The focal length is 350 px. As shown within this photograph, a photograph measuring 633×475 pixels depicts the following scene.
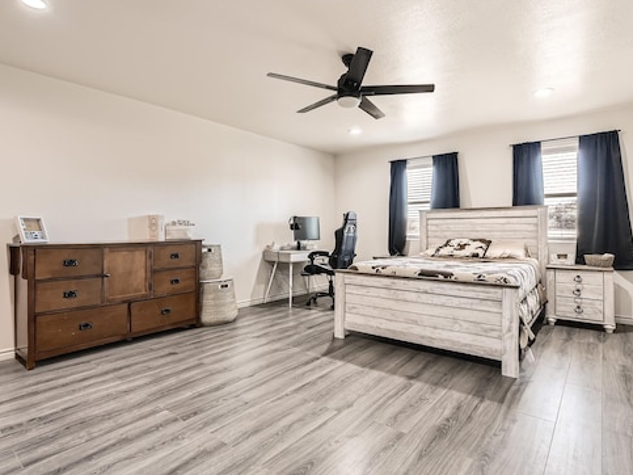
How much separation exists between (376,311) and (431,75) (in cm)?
226

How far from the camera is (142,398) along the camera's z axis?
2.32m

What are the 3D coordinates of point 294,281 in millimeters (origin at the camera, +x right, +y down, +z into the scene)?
(-375, 720, 5809)

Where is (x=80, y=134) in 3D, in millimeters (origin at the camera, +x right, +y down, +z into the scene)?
(-2337, -1023, 3380)

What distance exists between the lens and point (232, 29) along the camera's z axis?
240 cm

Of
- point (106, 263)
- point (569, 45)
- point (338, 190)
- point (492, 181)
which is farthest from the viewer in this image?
point (338, 190)

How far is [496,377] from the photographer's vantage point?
2650mm

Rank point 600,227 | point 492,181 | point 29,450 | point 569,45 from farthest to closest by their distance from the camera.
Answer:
1. point 492,181
2. point 600,227
3. point 569,45
4. point 29,450

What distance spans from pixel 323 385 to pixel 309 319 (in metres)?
1.81

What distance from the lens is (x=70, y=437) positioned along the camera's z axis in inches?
74.4

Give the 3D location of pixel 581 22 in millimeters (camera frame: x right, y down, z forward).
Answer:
(1793, -1456, 2321)

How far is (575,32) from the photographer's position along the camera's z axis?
243cm

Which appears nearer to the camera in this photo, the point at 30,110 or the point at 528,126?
the point at 30,110

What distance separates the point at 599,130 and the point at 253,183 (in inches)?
175

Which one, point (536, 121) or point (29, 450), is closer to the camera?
point (29, 450)

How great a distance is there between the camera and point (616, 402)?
2.25 m

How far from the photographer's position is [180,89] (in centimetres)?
348

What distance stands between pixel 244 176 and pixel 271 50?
2.46 metres

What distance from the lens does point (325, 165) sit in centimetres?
639

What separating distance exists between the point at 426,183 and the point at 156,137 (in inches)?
156

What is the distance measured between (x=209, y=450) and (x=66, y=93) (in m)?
3.42

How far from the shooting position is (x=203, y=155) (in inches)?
175

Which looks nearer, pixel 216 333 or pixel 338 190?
pixel 216 333
